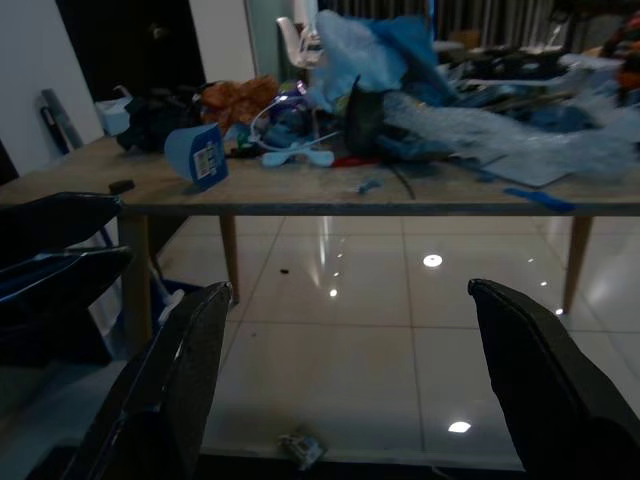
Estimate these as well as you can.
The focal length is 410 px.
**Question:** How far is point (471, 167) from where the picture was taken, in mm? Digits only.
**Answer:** 599

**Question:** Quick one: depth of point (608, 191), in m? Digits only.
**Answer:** 0.491

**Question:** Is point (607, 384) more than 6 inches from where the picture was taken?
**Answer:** Nope

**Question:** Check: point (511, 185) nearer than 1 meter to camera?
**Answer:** Yep

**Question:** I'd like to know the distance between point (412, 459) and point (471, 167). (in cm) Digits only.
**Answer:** 77.1

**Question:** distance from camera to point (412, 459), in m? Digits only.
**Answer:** 1.003

